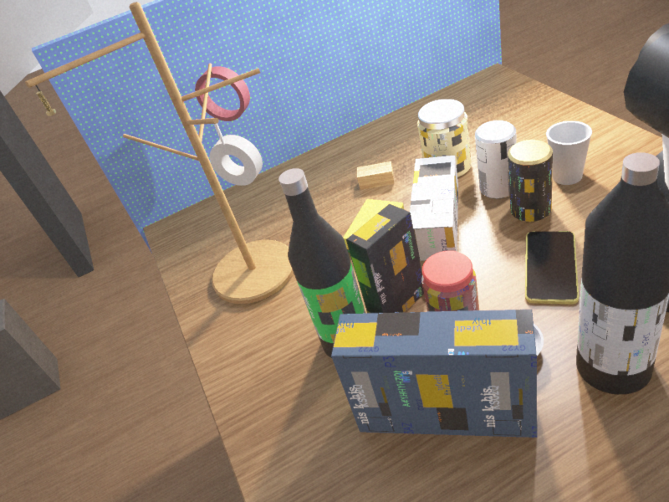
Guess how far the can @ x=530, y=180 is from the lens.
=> Somewhere near 0.905 m.
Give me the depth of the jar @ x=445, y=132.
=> Somewhere near 1.026 m.
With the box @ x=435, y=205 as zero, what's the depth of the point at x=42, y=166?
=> 1.490 m more distance.
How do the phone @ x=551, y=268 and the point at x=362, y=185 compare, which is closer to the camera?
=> The phone @ x=551, y=268 is closer.
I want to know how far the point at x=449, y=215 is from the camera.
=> It's about 0.917 m away.
